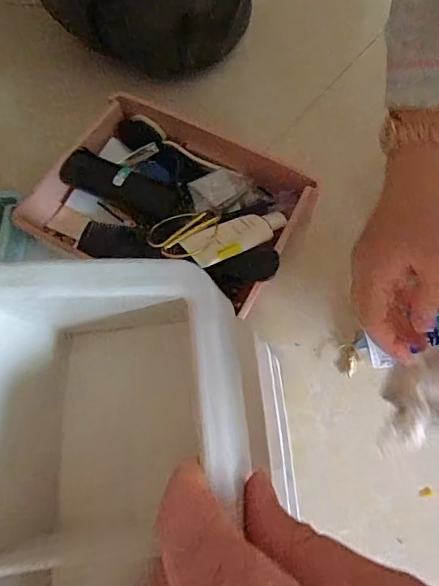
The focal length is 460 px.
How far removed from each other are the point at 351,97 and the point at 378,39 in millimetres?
107

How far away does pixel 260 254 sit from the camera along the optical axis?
447 millimetres

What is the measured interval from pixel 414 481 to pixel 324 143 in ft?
1.31

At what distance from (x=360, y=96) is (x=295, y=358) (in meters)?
0.39

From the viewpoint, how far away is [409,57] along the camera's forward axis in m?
0.30

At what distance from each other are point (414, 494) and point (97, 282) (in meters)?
0.40

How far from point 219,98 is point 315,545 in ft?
1.85

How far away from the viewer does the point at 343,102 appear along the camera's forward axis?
1.992ft

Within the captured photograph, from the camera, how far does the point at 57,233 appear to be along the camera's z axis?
1.665 ft

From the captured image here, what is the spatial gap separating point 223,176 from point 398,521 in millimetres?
368

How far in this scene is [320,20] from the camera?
65.2cm

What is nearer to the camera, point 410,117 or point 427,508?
point 410,117

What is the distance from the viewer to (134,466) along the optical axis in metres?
0.20

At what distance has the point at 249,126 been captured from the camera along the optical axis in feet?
1.93

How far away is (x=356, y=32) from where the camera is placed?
63.5 centimetres

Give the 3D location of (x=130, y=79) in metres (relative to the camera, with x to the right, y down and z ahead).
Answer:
(-0.120, -0.290, 0.595)

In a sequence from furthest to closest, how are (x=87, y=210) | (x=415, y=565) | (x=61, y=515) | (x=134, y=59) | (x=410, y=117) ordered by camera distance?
1. (x=134, y=59)
2. (x=87, y=210)
3. (x=415, y=565)
4. (x=410, y=117)
5. (x=61, y=515)

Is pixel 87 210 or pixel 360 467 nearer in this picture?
pixel 360 467

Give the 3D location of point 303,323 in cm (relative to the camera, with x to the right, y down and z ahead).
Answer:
(8.9, 2.8, 49.1)

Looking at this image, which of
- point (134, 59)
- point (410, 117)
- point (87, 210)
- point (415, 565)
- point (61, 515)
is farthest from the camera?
point (134, 59)

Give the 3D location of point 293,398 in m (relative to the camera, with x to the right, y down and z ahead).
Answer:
(0.074, 0.097, 0.470)

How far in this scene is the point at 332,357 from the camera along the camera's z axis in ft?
1.58
